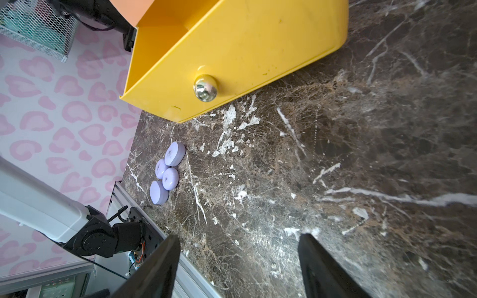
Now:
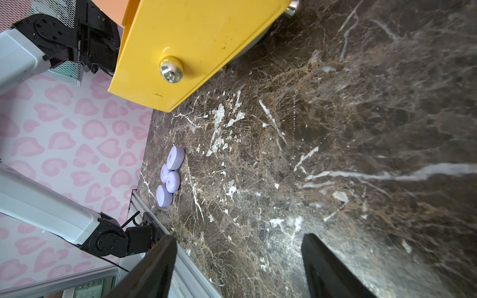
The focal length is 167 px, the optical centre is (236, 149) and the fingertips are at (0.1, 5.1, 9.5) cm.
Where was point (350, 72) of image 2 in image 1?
[377, 97]
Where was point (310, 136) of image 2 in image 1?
[332, 152]
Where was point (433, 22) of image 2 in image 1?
[460, 65]
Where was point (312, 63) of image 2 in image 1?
[338, 81]
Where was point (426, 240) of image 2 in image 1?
[442, 259]
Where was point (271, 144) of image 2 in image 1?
[289, 154]
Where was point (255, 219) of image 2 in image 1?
[267, 226]
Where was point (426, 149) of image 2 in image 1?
[447, 179]
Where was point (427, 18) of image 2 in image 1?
[454, 60]
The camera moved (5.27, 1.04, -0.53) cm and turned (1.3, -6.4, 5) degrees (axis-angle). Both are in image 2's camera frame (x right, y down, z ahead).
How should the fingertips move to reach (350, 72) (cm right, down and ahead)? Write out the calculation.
Same point in image 1: (377, 97)
Lens distortion: small
Without the rotation = (377, 97) rotated by (-1.3, 6.4, -5) degrees = (405, 82)
Parallax in x = 405 - 350 = 55 px
Pixels from centre = 405 - 236 = 169 px
Depth = (focal length * move right - pixels from centre * move ahead) / parallax = (167 * 5.27 - 169 * (-0.53)) / 55 = (880.09 - (-89.57)) / 55 = 969.66 / 55 = 17.6 cm
Right of the camera ≈ 12.0 cm
Down from the camera ≈ -7.6 cm
Offset = (right, down, depth) - fingertips = (12.0, -7.6, 17.6) - (0.1, 5.1, 9.5) = (11.9, -12.7, 8.1) cm
Would the fingertips close on that exact spot? no
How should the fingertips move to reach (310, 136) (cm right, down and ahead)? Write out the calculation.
Same point in image 1: (332, 152)
Lens distortion: small
Without the rotation = (332, 152) rotated by (-1.3, 6.4, -5) degrees = (359, 146)
Parallax in x = 359 - 310 = 49 px
Pixels from centre = 359 - 236 = 123 px
Depth = (focal length * move right - pixels from centre * move ahead) / parallax = (167 * 5.27 - 123 * (-0.53)) / 49 = (880.09 - (-65.19)) / 49 = 945.28 / 49 = 19.3 cm
Right of the camera = (x - centre x) * depth / focal length = (310 - 236) * 19.3 / 167 = 8.6 cm
Down from the camera = (y - centre y) * depth / focal length = (136 - 149) * 19.3 / 167 = -1.5 cm
Offset = (right, down, depth) - fingertips = (8.6, -1.5, 19.3) - (0.1, 5.1, 9.5) = (8.5, -6.6, 9.8) cm
Would the fingertips close on that exact spot? no
